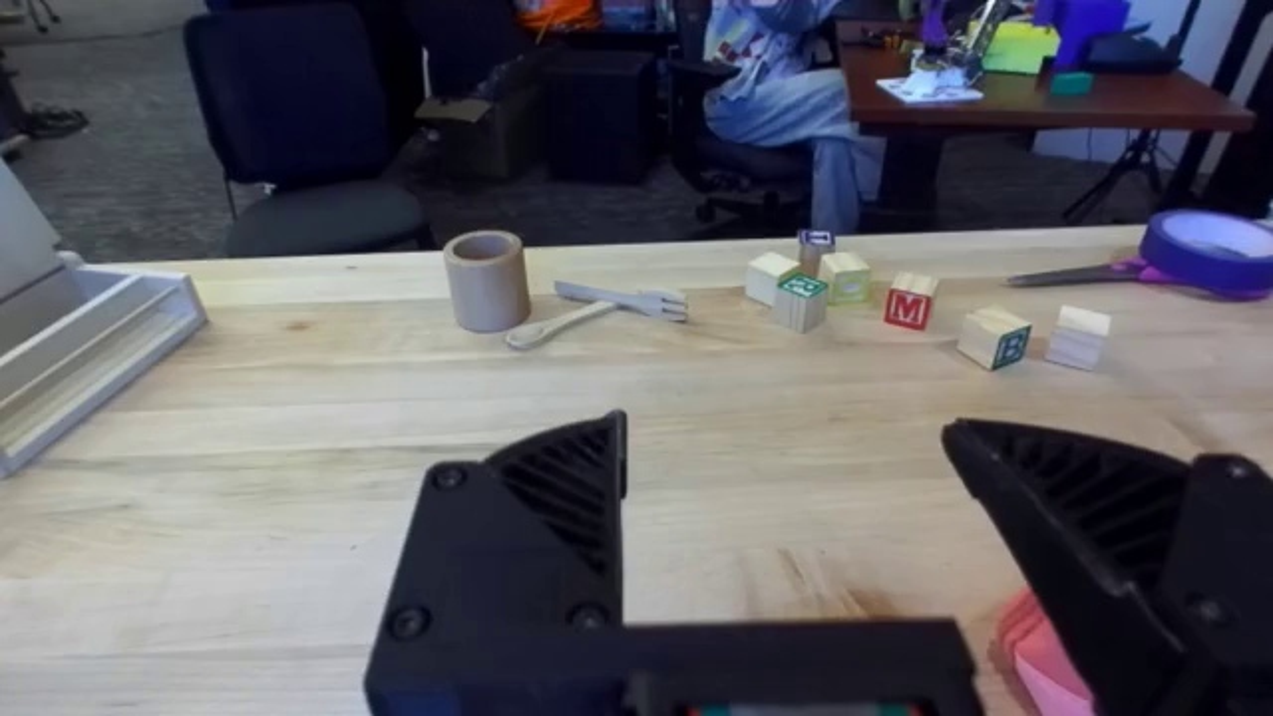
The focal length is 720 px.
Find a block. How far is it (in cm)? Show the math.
Pixel: (997, 331)
Edges: (986, 366), (1002, 309)
Size in the image = sqrt((1002 - 986)^2 + (366 - 309)^2) = 59 px
True size: about 4.1 cm
Depth = focal length * true size / size in the image = 720 * 4.1 / 59 = 50.0 cm
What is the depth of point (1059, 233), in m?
0.650
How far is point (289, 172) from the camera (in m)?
1.601
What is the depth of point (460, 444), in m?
0.442
